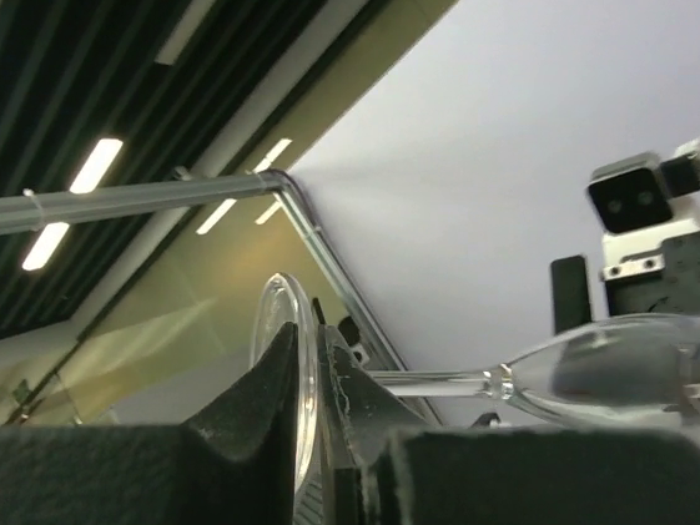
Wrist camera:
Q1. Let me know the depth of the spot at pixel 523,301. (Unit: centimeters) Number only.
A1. 80.3

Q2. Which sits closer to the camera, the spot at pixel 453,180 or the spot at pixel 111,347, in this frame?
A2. spot at pixel 453,180

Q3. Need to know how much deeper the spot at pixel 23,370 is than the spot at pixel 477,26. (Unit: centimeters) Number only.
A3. 348.5

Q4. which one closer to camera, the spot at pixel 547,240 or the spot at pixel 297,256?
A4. spot at pixel 547,240

